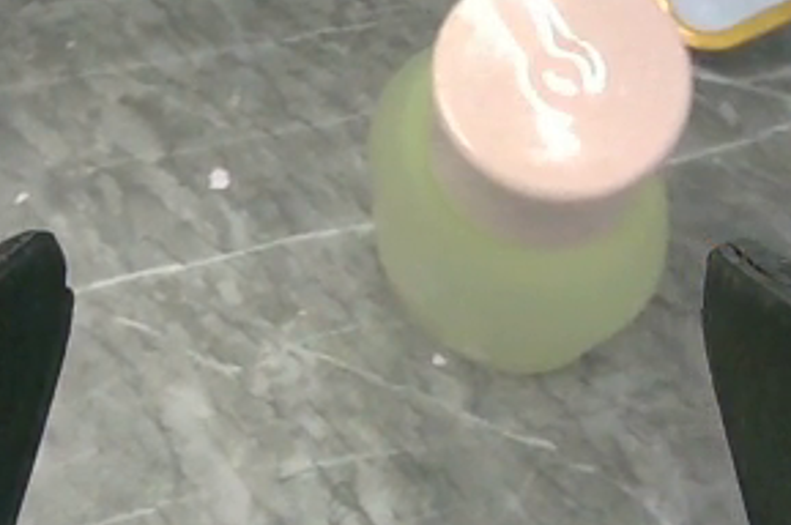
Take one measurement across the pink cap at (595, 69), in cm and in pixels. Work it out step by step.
True size ≈ 4.7 cm
Endpoints: (433, 64), (690, 73)
Size in pixels = sqrt((690 - 433)^2 + (73 - 64)^2) = 257 px
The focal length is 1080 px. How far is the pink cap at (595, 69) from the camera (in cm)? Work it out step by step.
Depth = focal length * true size / size in pixels = 1080 * 4.7 / 257 = 19.8 cm
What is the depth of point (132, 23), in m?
0.39
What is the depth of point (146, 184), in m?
0.38
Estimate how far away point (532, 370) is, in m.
0.35
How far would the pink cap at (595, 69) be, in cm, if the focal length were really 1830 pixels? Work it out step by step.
Depth = focal length * true size / size in pixels = 1830 * 4.7 / 257 = 33.5 cm
